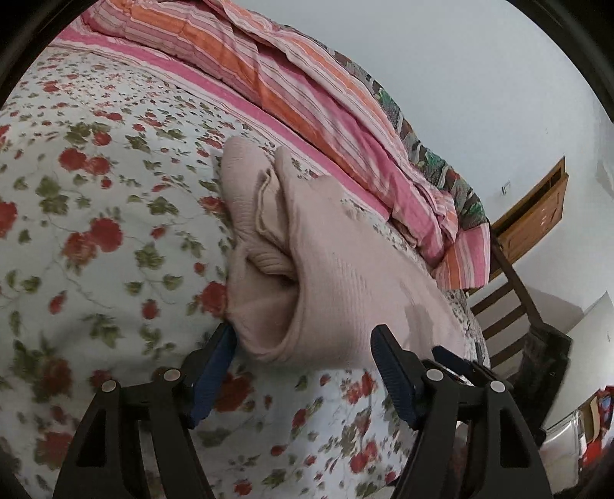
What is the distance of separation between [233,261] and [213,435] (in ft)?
0.31

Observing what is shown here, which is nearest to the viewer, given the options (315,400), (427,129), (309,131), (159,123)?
(315,400)

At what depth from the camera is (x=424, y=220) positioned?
0.64 metres

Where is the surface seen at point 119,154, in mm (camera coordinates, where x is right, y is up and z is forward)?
(-123, 75, 109)

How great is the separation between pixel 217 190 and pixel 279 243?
0.250 ft

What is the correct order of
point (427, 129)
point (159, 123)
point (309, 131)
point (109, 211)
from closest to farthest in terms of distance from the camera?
point (109, 211)
point (159, 123)
point (309, 131)
point (427, 129)

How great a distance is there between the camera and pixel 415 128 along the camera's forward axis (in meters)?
0.66

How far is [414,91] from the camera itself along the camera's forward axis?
55.5cm

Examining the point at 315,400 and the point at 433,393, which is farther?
the point at 315,400

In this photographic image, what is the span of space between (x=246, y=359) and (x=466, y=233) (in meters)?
0.86

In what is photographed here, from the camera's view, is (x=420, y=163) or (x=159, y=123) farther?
(x=420, y=163)

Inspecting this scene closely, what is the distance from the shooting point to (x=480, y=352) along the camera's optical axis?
57.2cm

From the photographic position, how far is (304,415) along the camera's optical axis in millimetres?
116

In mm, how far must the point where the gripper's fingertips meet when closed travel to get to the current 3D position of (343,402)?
64

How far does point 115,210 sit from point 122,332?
0.208 ft

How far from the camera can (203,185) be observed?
0.520 feet

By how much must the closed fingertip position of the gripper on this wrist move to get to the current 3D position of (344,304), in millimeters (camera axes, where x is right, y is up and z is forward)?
(22, 15, -6)

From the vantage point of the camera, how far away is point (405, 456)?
6.35 inches

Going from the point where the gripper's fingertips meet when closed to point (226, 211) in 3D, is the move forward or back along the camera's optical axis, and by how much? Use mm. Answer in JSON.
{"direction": "forward", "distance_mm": 29}

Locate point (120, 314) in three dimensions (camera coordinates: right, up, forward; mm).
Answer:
(-76, -20, 75)

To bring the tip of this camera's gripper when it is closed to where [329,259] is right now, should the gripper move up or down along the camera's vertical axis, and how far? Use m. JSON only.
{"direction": "up", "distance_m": 0.039}

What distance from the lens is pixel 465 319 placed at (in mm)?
661

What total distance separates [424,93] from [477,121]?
1.135 ft

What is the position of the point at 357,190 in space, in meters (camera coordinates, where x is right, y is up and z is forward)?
(0.130, 0.182, 0.531)

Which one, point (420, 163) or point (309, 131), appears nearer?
point (309, 131)

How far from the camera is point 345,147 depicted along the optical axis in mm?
471

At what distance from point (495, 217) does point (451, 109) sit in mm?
1018
